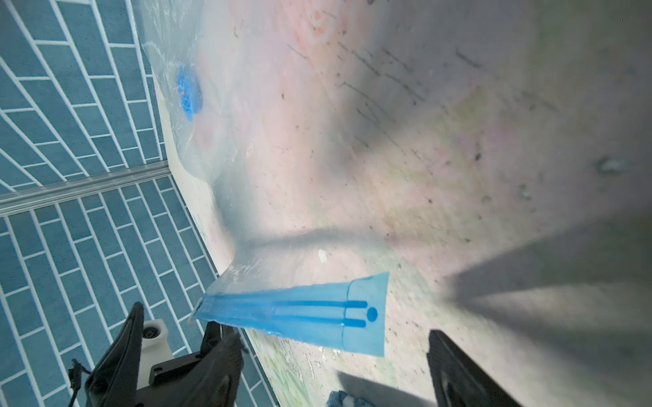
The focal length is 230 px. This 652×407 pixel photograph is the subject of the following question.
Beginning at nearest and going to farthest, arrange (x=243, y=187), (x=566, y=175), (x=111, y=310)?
(x=566, y=175) → (x=243, y=187) → (x=111, y=310)

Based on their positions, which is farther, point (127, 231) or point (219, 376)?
point (127, 231)

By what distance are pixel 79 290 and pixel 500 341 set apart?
2.611 ft

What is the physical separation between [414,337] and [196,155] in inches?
15.19

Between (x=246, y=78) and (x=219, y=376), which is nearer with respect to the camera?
(x=219, y=376)

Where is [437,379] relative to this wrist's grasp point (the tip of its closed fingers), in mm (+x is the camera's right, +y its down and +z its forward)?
(40, 8, -10)

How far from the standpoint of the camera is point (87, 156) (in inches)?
21.11

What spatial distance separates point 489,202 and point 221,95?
0.23 m

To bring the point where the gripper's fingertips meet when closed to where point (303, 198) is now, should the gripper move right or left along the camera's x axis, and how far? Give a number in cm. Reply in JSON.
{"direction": "left", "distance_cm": 1.9}

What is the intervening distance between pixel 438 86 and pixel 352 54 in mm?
40

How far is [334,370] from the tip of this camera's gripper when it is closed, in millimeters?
164

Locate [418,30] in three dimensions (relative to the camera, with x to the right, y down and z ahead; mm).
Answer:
(30, -56, 76)

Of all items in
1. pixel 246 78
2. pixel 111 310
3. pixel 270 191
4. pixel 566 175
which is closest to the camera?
pixel 566 175

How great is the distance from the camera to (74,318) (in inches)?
20.26

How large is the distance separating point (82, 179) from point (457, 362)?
853mm

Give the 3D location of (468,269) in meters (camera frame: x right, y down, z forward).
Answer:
(0.055, 0.022, 0.090)

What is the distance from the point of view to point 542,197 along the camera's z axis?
2.60 inches

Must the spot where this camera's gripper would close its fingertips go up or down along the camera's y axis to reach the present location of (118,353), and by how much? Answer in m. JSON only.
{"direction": "down", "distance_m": 0.059}

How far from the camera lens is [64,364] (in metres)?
0.49

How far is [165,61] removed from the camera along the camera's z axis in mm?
314

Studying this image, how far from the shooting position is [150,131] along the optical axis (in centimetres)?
57.3

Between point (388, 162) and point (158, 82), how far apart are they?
47.4 cm

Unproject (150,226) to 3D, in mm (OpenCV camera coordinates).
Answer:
(-499, 41, 638)

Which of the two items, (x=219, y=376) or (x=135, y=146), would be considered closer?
(x=219, y=376)

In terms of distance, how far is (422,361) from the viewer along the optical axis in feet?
0.42

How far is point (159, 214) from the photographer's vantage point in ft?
2.16

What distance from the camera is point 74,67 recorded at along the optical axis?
14.78 inches
